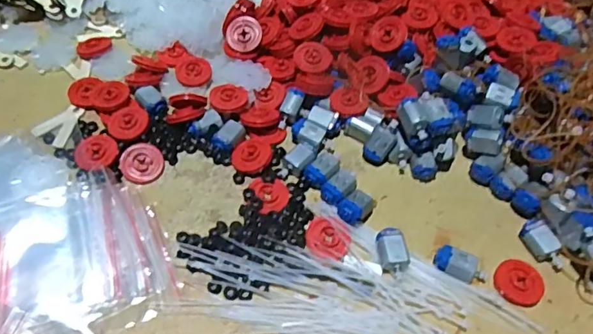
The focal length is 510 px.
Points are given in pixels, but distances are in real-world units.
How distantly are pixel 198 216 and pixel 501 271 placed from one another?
8.75 inches

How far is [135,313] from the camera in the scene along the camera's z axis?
33.3cm

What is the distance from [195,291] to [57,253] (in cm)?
9.8

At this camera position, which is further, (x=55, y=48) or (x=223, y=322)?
(x=55, y=48)

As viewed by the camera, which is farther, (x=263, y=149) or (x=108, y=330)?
(x=263, y=149)

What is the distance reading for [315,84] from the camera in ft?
1.415

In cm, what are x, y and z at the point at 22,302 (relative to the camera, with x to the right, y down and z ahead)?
(-17.7, 8.7, 32.0)

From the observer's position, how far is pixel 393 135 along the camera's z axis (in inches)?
16.15

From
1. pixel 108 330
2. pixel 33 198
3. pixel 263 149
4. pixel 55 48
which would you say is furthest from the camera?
pixel 55 48

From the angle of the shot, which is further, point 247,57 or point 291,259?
point 247,57

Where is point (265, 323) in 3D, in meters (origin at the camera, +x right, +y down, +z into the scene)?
(-0.021, 0.103, 0.338)

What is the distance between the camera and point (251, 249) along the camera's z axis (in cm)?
36.2

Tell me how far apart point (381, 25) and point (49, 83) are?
0.297 metres

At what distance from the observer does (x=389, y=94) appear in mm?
434

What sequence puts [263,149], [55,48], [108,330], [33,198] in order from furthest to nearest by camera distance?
[55,48] > [263,149] > [33,198] > [108,330]

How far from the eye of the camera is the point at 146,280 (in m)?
0.343

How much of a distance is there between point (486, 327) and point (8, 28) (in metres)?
0.475

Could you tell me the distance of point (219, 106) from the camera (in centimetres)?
41.7

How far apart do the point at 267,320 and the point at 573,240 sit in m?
0.226

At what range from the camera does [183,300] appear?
1.114 feet

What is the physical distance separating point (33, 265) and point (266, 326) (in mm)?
161

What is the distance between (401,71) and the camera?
1.483ft

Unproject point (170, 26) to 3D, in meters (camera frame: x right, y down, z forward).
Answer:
(-0.117, -0.131, 0.457)
